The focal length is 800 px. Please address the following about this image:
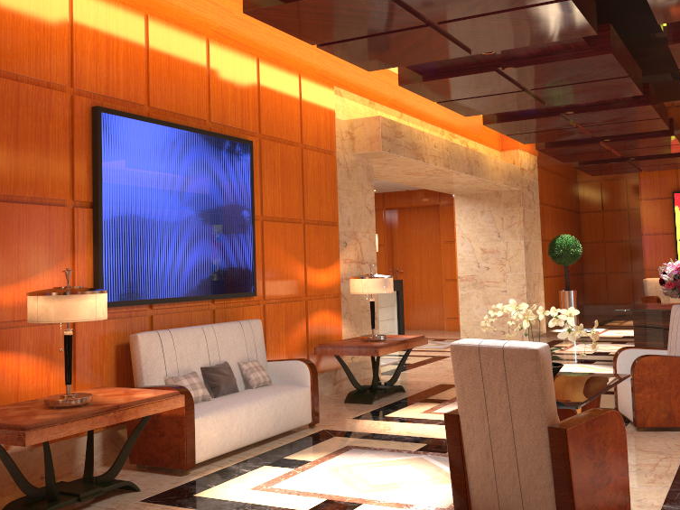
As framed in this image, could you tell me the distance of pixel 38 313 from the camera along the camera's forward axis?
4.51 meters

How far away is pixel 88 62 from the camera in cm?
569

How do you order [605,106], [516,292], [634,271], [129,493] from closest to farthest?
[129,493] < [605,106] < [516,292] < [634,271]

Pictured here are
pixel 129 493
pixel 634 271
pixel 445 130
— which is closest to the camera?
pixel 129 493

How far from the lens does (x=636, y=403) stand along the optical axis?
253 inches

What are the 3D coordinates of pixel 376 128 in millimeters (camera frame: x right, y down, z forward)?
(429, -1500, 9434)

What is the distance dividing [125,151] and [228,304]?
6.02 feet

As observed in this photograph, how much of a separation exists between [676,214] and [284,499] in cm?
1543

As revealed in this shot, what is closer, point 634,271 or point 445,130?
point 445,130

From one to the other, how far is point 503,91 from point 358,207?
2.16 metres

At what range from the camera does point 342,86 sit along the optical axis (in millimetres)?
9322

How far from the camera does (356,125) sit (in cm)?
956

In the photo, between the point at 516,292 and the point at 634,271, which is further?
the point at 634,271

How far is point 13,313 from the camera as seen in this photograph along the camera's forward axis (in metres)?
5.07

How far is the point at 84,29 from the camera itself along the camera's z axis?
566 cm

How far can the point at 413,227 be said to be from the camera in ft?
57.9

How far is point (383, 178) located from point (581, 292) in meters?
10.4

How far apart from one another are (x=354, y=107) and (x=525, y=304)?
469 centimetres

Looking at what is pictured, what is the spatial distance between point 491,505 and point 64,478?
2.93 metres

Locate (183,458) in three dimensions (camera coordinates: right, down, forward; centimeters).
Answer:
(-104, 135, 540)

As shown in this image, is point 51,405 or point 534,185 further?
point 534,185

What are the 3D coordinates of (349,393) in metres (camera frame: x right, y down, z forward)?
(0.09, 1.41, 8.31)

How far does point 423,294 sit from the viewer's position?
17.5 metres
